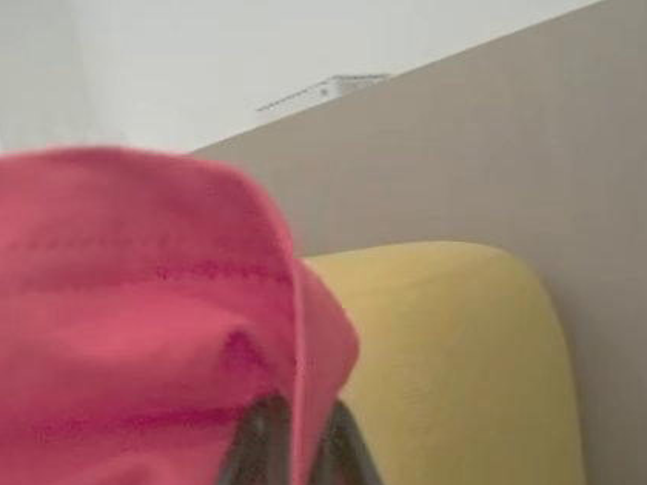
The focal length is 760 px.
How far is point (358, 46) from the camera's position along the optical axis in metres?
1.392

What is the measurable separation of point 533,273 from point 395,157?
0.248 metres

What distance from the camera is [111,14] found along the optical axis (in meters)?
1.895

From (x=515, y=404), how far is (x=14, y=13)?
1.636 metres

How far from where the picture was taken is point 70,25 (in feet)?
6.482

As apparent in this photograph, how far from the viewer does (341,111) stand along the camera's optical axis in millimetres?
1083

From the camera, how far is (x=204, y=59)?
1.683m

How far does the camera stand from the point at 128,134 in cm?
191.6

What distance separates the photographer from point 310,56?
1.473m

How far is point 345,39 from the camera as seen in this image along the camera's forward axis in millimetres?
1411

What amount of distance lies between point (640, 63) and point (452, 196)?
0.265 meters

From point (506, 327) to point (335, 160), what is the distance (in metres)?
0.428

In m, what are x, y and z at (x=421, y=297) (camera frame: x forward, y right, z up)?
(0.720, 0.093, -0.054)

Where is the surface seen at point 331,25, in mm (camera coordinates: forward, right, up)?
(1426, 14, 386)

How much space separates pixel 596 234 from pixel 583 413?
0.211 m

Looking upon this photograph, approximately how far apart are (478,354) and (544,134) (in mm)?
292

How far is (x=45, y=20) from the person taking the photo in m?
1.936

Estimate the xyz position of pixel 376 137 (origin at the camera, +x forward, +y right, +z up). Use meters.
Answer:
(1.046, 0.071, 0.138)
